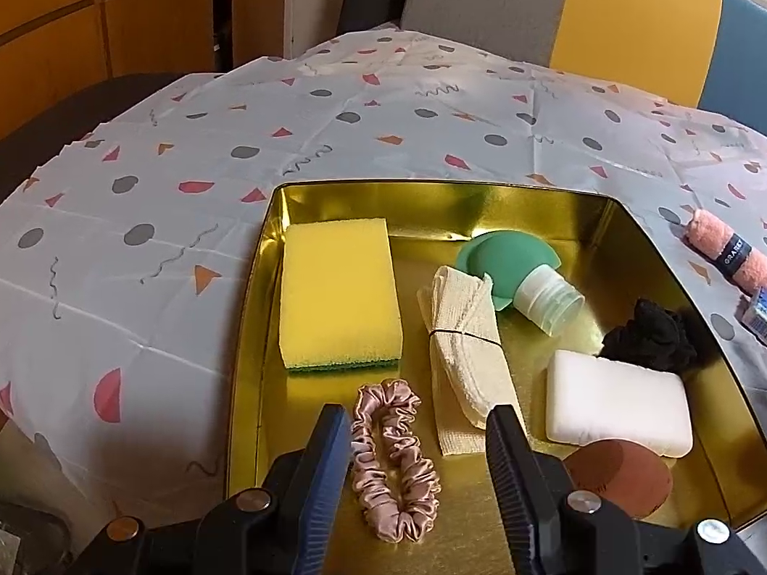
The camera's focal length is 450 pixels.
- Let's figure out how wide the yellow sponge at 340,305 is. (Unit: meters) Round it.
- 0.07 m
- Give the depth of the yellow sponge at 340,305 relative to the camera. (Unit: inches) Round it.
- 10 in
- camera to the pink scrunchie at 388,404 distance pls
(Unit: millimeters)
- 228 mm
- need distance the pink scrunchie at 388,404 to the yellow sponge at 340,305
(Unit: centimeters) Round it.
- 6 cm
